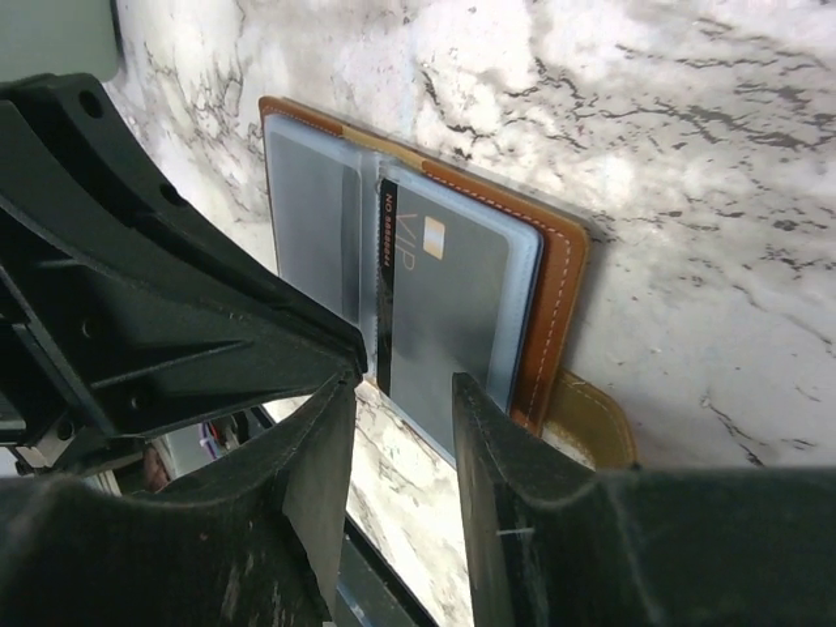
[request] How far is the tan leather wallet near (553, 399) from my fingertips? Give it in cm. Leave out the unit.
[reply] 4.3
